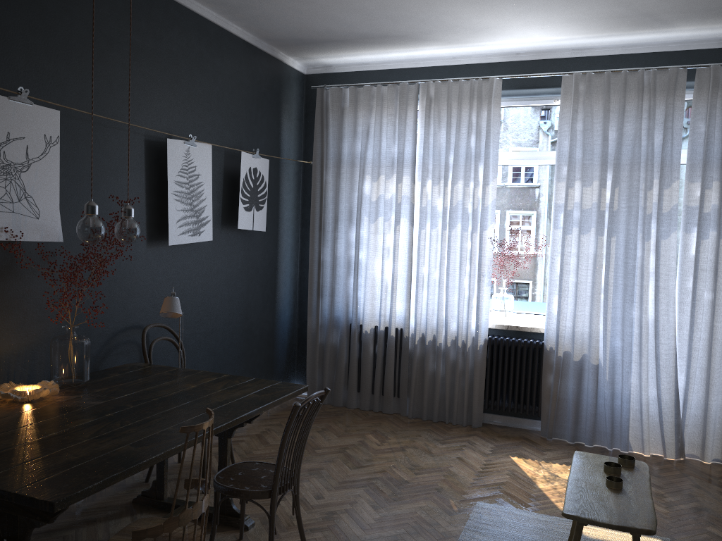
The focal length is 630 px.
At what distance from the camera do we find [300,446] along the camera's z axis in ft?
9.28

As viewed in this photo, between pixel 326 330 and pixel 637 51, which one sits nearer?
pixel 637 51

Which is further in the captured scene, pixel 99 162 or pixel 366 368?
pixel 366 368

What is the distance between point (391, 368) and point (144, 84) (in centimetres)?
291

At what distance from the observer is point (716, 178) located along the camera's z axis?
435cm

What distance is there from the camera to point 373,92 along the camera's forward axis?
5.26 meters

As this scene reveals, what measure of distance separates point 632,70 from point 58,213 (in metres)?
3.91

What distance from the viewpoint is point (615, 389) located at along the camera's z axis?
464 centimetres

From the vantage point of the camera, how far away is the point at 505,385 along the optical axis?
4.98 m

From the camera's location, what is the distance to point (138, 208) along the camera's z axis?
148 inches

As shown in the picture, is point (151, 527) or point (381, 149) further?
point (381, 149)

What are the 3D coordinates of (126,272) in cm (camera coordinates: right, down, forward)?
(-139, -5, 371)

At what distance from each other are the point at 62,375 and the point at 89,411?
456 mm

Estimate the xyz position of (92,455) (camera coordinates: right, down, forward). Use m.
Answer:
(-0.91, 0.60, 2.13)

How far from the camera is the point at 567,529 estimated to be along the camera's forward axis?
3301mm

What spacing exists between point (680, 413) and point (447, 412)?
171 centimetres

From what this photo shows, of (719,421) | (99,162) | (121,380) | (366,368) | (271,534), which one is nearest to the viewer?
(271,534)

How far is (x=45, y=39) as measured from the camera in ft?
10.1

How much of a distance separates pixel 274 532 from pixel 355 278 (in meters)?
2.92

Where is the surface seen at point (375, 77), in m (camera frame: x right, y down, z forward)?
(0.13, -1.76, 5.41)

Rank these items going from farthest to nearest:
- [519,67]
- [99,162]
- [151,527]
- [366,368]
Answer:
[366,368]
[519,67]
[99,162]
[151,527]

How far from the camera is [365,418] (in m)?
5.19

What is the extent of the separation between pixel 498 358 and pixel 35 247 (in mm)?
3485
